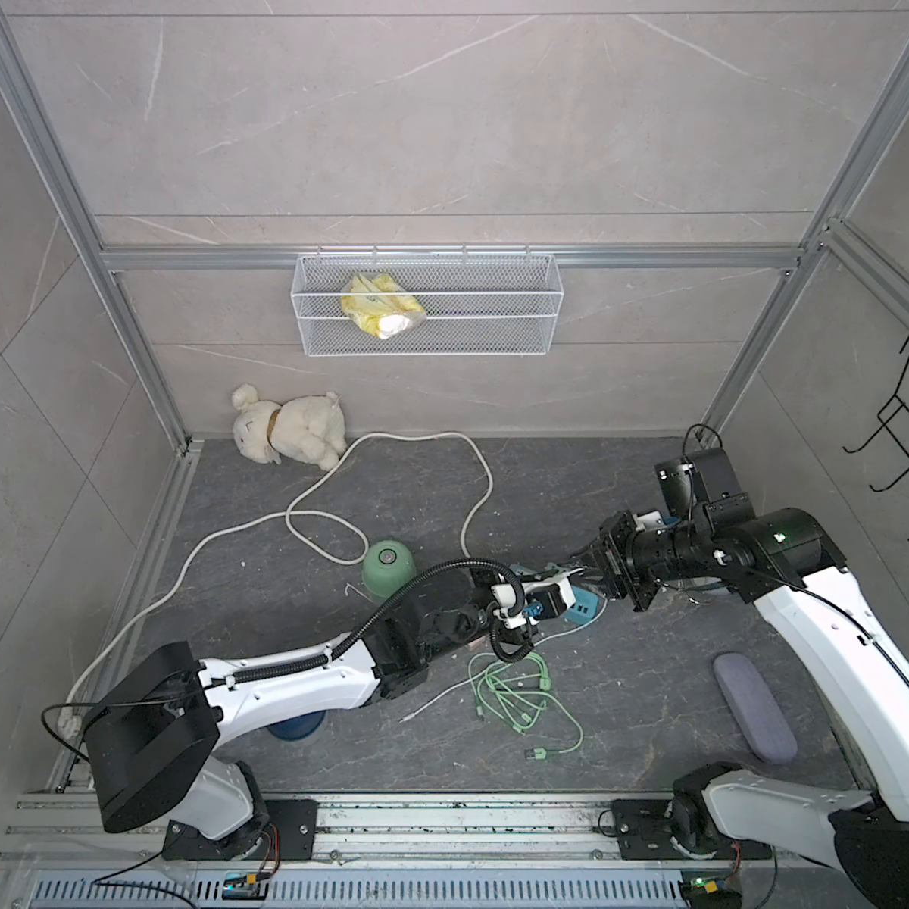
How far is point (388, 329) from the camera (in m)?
0.864
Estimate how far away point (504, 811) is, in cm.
76.8
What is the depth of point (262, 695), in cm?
47.9
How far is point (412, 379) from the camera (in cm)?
115.6
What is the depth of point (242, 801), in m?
0.616
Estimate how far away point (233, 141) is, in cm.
81.1
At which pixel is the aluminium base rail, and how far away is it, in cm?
(568, 850), 74.3 cm
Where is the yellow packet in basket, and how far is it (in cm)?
(376, 301), 87.1 cm
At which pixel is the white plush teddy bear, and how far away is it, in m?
(308, 428), 1.112 m
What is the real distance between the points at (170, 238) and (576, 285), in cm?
70.5
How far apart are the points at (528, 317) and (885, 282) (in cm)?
49.1
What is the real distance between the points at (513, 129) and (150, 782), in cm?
89.9
